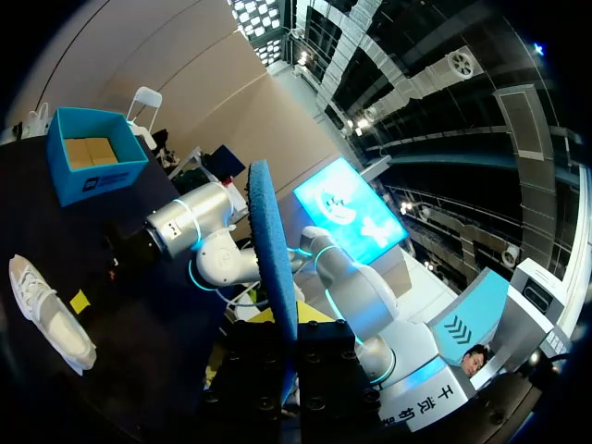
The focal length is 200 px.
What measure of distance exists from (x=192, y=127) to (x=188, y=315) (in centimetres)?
252.2

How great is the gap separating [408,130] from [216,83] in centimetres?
471.2

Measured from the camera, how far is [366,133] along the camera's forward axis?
18.383 ft

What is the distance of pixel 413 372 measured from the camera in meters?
0.289

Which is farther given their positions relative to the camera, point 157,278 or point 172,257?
point 157,278

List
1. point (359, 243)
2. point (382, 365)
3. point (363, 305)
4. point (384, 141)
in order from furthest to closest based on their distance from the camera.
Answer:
point (384, 141) > point (359, 243) > point (382, 365) > point (363, 305)

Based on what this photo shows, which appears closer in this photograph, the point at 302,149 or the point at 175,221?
the point at 175,221

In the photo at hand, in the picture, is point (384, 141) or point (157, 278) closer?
point (157, 278)

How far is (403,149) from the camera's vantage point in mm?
4815

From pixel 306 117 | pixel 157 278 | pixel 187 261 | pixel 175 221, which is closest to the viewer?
pixel 175 221

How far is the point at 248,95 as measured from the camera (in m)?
2.066

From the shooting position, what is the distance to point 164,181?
81.2 cm

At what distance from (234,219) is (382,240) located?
51.95 inches

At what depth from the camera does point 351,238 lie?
1.653 meters

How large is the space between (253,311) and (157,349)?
117.3cm

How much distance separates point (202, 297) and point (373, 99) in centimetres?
556.5

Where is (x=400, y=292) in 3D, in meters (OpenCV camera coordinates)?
(1.567, 0.971, 2.450)

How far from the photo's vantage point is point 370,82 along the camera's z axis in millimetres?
3652

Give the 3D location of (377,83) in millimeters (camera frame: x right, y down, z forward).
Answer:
(2023, -3455, 3473)

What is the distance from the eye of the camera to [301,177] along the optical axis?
2166 mm

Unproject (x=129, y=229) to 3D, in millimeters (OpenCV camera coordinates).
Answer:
(-553, 11, 488)

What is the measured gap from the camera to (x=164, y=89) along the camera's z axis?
148.5 cm

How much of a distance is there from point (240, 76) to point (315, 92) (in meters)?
4.776
